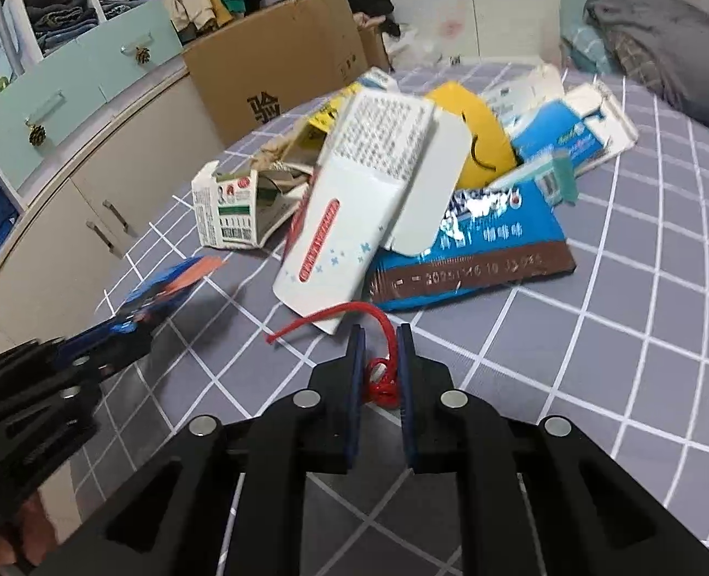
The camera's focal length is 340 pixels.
What is the depth value of the wrapper at (170, 291)? A rough figure will do.
Answer:
14 centimeters from the camera.
Let me know the depth of the blue bag at (488, 252). A rough figure will do.
Answer:
It's about 13 centimeters away.
Tell me if the spot at (182, 226) is farther away than the spot at (252, 367). Write 1 for yes and 0 for no.
Answer:
1
Tell me the distance from the camera to the spot at (242, 288). A rough figure will do.
Answer:
The camera is 19 centimeters from the spot at (242, 288).
Give an estimate of the distance between the blue bag at (488, 252) and the wrapper at (170, 291). A rough figure will do.
Answer:
~14 centimeters
dist the spot at (182, 226) to the spot at (181, 260)? A rough figure will do.
Answer:
Straight line: 5 centimeters.
What is the true 3D distance from the spot at (601, 237) to the spot at (252, 367)? A rough figure will do.
Answer:
Straight line: 19 centimeters.
